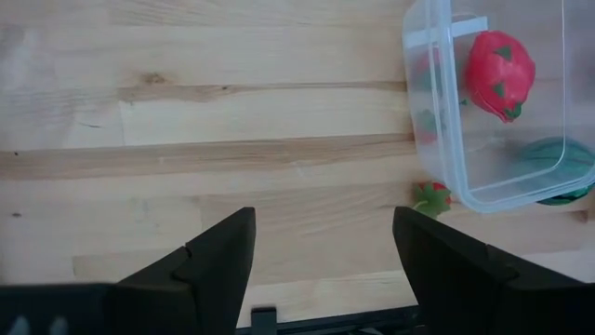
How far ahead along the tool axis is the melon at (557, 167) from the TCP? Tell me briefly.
Something like 14.4 centimeters.
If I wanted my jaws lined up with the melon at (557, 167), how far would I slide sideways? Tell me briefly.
From here, 20.9 centimeters right.
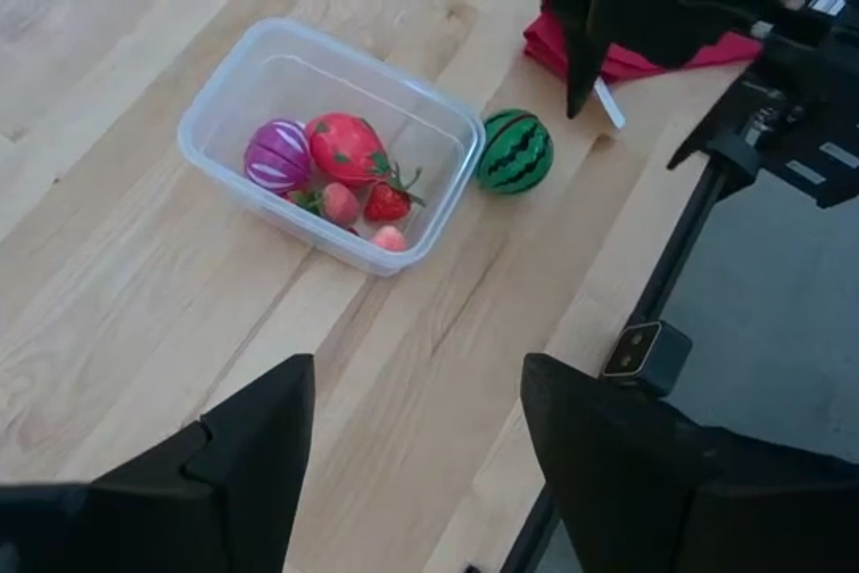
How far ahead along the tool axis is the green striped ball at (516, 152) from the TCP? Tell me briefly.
Something like 27.6 centimeters.
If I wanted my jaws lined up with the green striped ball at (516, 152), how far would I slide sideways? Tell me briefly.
From here, 8.7 centimeters right.
